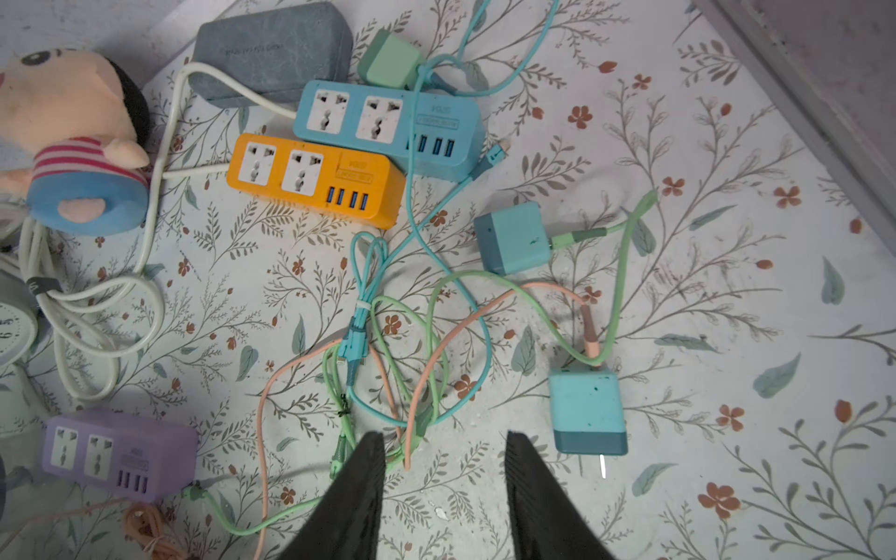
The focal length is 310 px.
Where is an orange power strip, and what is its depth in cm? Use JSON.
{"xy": [350, 183], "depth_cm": 25.1}
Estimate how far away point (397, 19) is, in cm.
29.3
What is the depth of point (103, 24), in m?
0.356
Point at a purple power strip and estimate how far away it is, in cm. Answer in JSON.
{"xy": [126, 453], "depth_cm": 28.2}
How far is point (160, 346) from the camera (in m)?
0.326
